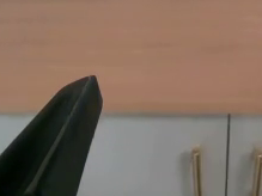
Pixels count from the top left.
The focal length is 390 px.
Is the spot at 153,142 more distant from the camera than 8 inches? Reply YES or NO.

YES

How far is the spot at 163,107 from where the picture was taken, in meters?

It's roughly 0.421 meters from the lens.

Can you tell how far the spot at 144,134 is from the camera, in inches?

Roughly 18.2 inches from the viewpoint.

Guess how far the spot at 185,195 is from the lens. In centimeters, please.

Close to 56.7 centimeters.

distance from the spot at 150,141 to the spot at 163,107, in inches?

2.6 inches or so.

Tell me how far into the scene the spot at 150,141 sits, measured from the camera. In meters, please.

About 0.472 meters from the camera.

